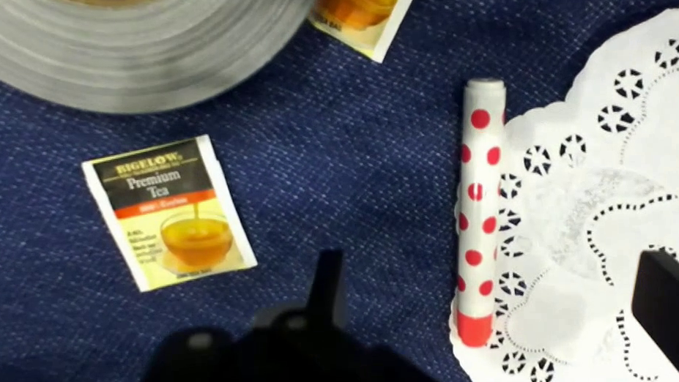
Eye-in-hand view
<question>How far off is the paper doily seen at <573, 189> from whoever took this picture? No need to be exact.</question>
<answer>233mm</answer>
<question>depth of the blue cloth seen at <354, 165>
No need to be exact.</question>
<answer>230mm</answer>
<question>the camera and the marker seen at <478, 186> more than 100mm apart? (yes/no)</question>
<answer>yes</answer>
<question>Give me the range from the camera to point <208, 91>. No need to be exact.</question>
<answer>173mm</answer>
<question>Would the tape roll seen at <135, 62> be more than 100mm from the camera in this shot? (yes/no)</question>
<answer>yes</answer>
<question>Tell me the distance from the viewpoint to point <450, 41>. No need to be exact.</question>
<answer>212mm</answer>
